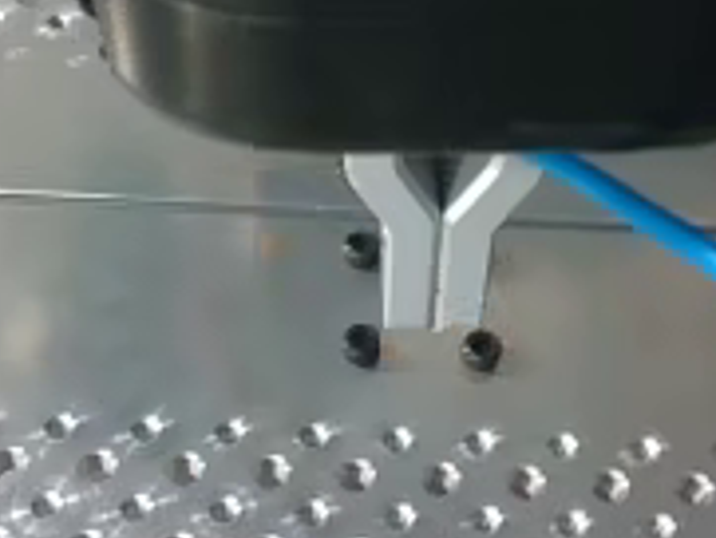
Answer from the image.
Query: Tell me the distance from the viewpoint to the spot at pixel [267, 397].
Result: around 11.5 inches
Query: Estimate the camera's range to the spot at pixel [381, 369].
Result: around 11.8 inches
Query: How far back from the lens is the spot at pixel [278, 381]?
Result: around 11.6 inches
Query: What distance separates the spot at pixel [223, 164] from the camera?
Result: around 13.2 inches
